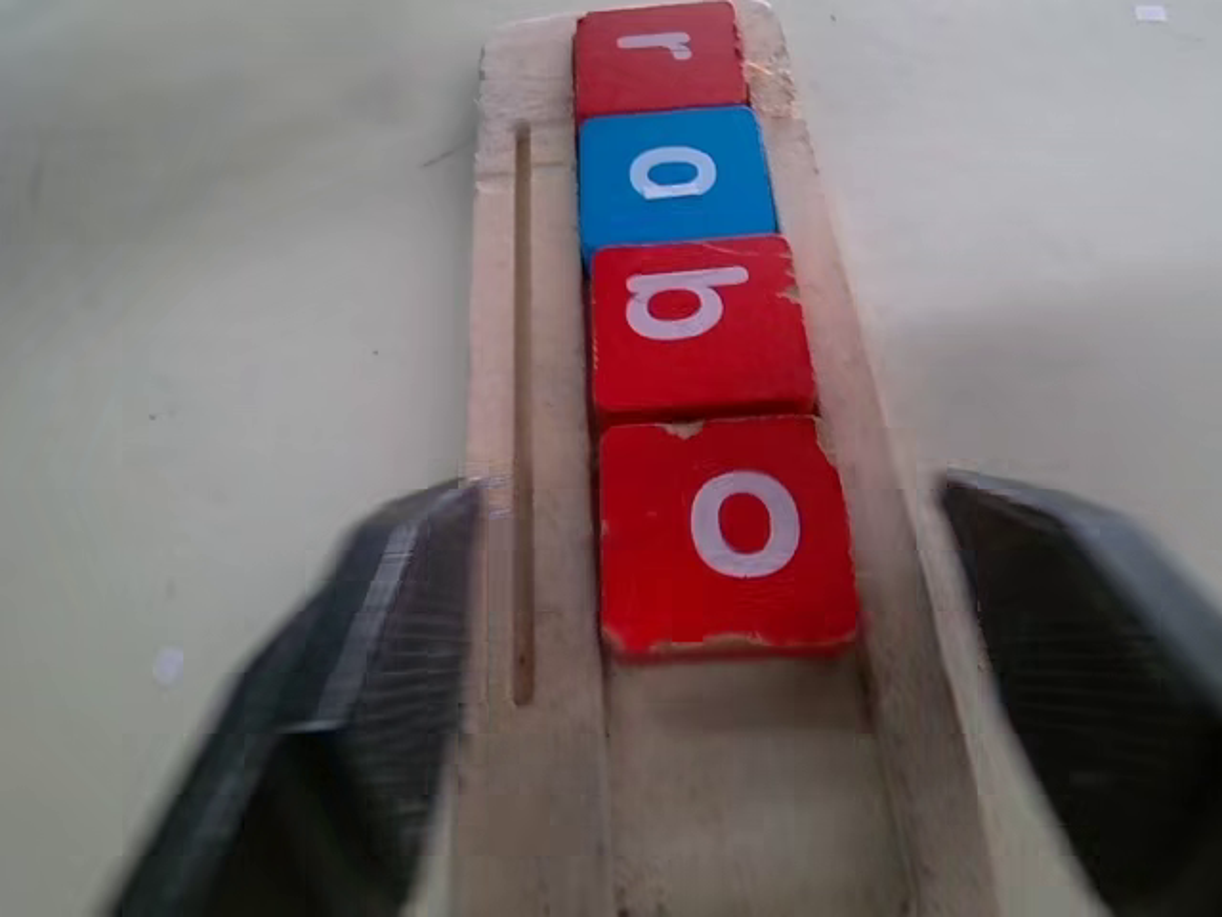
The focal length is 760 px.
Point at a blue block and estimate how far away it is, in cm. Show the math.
Position in the image: (673, 205)
Endpoints: (581, 193), (764, 161)
Size in the image = √((764 - 581)² + (193 - 161)²) = 186 px
Actual size ≈ 3.1 cm
Distance = focal length × actual size / size in the image = 760 × 3.1 / 186 = 12.7 cm
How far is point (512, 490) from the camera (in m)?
0.105
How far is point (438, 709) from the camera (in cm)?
7.9
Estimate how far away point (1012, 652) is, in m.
0.078
